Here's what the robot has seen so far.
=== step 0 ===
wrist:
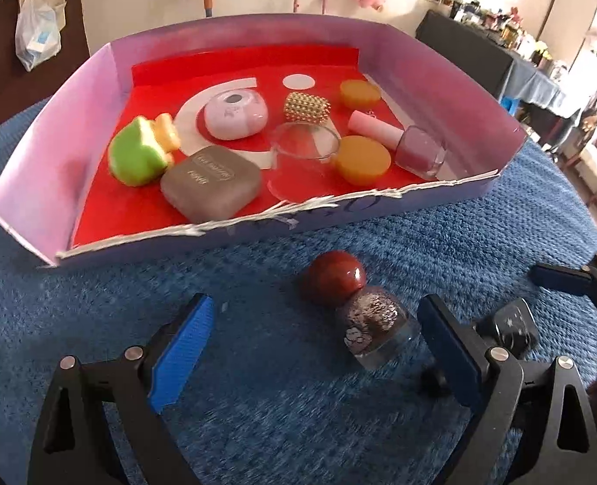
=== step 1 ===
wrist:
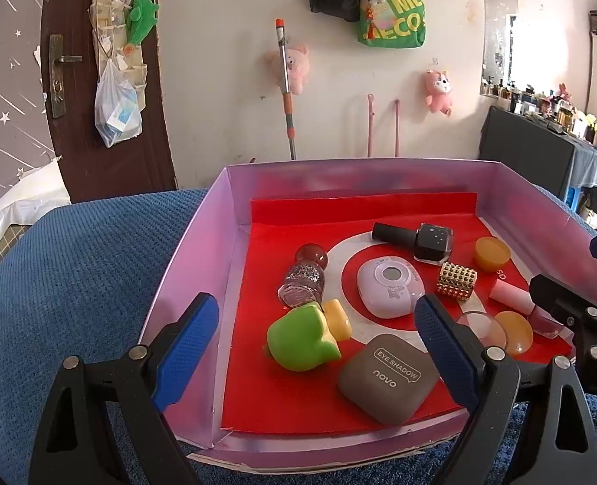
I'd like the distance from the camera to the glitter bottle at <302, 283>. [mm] 178 millimeters.
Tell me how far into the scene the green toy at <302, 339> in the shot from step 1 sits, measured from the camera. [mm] 131 millimeters.
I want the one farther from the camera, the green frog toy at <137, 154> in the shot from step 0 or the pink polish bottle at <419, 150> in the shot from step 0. The pink polish bottle.
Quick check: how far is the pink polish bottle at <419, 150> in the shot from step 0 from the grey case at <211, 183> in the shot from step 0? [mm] 138 millimeters.
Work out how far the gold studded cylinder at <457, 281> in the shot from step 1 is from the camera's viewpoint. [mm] 173 millimeters.
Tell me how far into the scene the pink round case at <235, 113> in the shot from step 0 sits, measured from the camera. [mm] 162 millimeters.
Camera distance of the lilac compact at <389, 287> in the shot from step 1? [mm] 171 millimeters.
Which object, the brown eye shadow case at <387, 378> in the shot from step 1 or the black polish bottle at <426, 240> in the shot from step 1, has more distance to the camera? The black polish bottle.
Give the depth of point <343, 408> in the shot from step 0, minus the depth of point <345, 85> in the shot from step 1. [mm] -1007 millimeters.
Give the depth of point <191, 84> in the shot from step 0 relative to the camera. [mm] 219 millimeters.
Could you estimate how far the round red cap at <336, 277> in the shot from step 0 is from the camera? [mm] 111 millimeters.
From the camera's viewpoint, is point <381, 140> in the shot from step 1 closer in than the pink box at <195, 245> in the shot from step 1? Nope.
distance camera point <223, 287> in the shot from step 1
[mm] 198 millimeters.
